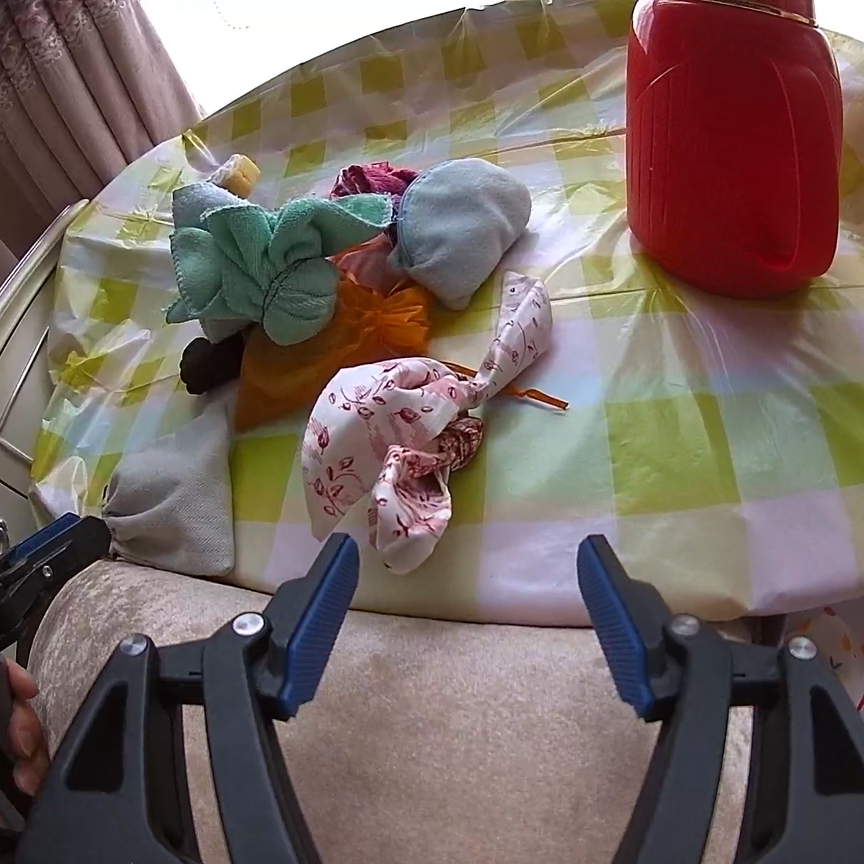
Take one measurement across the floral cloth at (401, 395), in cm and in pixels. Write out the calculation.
Physical span ≈ 6.6 cm
Edge pixels: (351, 367), (481, 439)
Apparent span = √((481 − 351)² + (439 − 367)²) = 149 px
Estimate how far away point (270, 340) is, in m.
0.253
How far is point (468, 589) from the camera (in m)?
0.166
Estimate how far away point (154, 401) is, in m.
0.313
